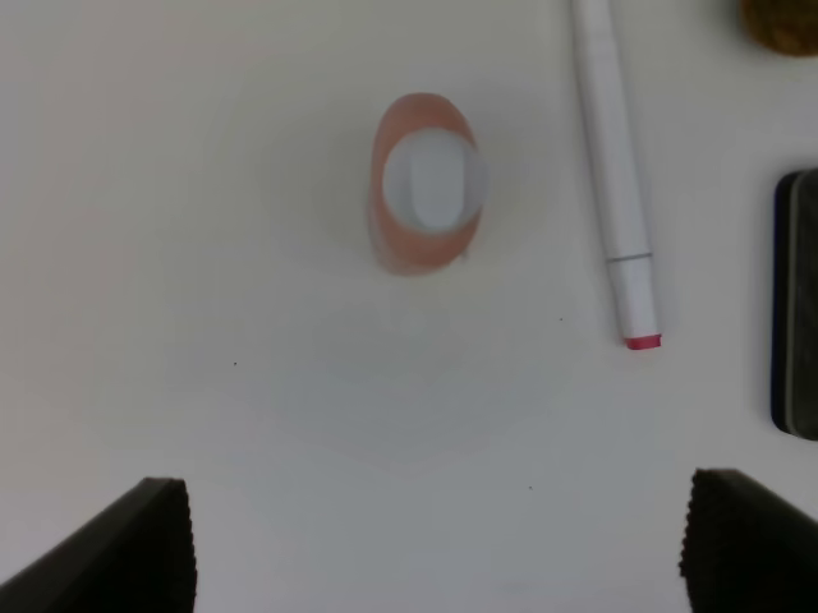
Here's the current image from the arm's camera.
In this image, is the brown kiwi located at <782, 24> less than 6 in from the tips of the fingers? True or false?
False.
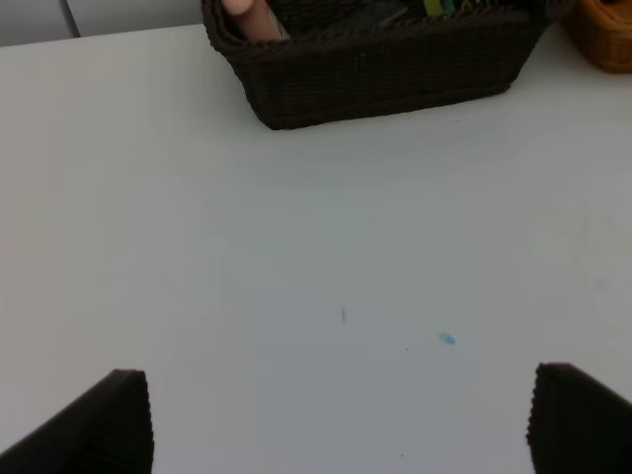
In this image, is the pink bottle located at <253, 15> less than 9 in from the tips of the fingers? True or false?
False.
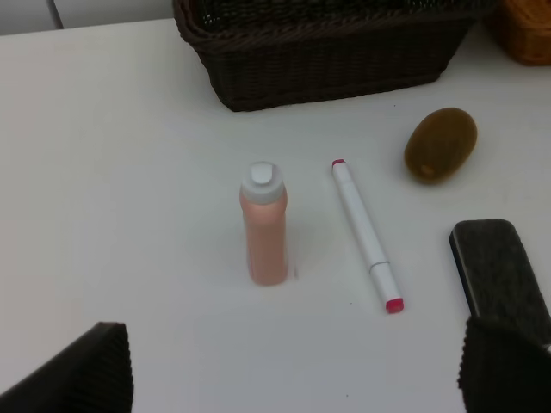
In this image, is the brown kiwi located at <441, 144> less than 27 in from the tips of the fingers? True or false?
True.
